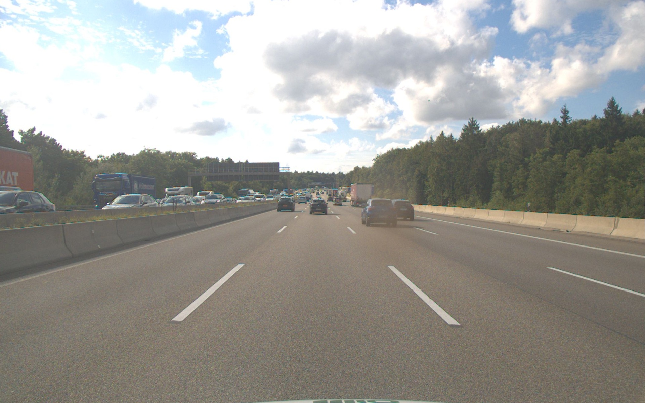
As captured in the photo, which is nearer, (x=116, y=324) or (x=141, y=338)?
(x=141, y=338)

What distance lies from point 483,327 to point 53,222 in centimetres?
1276

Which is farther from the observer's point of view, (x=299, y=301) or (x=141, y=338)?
(x=299, y=301)

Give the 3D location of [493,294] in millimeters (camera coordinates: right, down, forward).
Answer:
(2717, 1508, 8907)

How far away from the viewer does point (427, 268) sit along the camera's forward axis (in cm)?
1225

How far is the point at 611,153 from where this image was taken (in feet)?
262

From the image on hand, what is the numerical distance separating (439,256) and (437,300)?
264 inches

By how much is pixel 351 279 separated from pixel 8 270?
6.66 meters

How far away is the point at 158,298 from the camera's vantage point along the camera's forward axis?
8.37 meters

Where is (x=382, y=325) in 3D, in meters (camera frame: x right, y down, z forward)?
(0.67, 1.49, 6.67)

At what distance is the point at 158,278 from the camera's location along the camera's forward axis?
33.9 feet

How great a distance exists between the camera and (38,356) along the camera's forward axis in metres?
5.25

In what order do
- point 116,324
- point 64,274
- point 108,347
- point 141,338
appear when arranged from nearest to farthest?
point 108,347 → point 141,338 → point 116,324 → point 64,274

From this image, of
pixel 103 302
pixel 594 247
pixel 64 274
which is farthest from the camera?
pixel 594 247

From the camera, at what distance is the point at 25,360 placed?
5.14 m

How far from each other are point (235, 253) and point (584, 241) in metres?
13.4

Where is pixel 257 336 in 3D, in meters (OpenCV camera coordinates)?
(-0.79, 1.48, 6.13)

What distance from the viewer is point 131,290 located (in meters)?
9.03

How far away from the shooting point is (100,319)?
6.92 meters

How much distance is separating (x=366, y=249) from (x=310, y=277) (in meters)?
6.22

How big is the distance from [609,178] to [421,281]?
64.4m

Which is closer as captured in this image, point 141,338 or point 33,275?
point 141,338

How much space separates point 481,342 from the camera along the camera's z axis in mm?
5971
